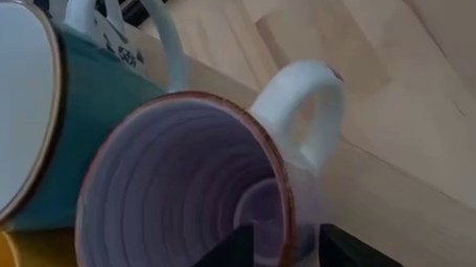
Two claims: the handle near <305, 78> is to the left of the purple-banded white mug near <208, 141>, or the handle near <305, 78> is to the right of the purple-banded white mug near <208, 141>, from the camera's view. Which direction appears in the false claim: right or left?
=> Left.
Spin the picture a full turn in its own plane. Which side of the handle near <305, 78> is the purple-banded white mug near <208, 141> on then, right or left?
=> Left.
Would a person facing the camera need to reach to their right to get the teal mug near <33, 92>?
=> Yes.
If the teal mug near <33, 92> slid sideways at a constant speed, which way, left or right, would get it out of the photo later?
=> Right.
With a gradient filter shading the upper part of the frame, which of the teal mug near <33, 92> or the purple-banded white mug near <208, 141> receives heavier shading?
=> The teal mug.
